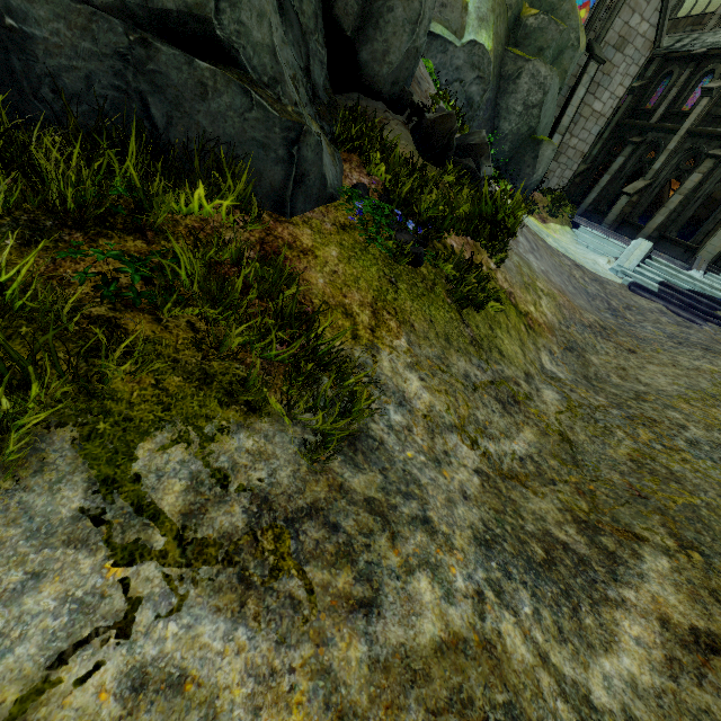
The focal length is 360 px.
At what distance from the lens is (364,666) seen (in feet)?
4.05

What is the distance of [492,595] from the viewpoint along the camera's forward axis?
5.65 ft

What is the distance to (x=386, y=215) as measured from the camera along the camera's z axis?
429 cm

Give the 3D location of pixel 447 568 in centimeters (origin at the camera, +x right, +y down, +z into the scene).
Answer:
(41, 98, 171)

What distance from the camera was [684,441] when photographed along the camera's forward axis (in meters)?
4.04

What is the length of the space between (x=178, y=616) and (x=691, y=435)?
17.7 feet

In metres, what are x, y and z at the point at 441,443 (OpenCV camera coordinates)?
(0.58, 0.60, 2.59)

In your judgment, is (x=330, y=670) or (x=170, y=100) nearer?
(x=330, y=670)

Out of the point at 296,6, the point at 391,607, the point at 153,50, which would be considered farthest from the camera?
the point at 296,6

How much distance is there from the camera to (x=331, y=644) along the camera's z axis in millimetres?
1239

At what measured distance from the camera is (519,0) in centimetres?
1228

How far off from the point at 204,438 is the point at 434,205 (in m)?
3.54

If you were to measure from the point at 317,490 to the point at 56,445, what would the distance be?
103 centimetres

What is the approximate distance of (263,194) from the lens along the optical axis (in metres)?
3.14

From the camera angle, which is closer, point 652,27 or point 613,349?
point 613,349

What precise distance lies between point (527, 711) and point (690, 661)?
125cm

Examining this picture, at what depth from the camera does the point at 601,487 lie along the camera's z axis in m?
3.11

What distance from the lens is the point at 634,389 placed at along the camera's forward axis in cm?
540

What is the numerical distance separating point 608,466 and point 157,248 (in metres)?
4.15

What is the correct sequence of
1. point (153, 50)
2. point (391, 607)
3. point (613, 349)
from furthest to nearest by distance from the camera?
point (613, 349), point (153, 50), point (391, 607)

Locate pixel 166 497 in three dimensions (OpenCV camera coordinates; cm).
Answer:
(-73, 51, 135)

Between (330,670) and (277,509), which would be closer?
(330,670)

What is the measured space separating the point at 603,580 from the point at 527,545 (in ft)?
1.73
